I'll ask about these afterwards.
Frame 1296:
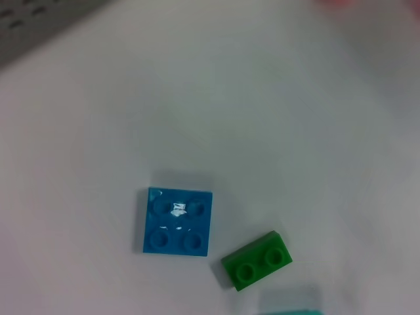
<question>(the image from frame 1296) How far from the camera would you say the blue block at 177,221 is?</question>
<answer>192 mm</answer>
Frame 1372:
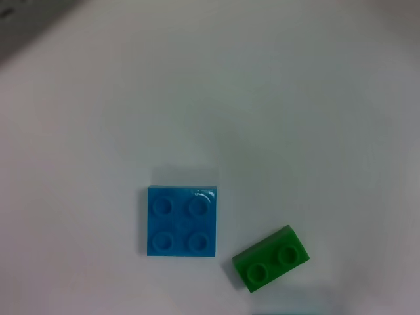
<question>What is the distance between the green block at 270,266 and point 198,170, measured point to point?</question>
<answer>54 mm</answer>
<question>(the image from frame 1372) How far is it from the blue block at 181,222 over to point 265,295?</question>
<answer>53 mm</answer>
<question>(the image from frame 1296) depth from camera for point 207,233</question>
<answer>193 mm</answer>
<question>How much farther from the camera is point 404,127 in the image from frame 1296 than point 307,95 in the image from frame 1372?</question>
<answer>28 mm</answer>
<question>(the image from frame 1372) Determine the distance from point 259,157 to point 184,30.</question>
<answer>68 mm</answer>
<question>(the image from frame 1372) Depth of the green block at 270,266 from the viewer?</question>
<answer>179 mm</answer>
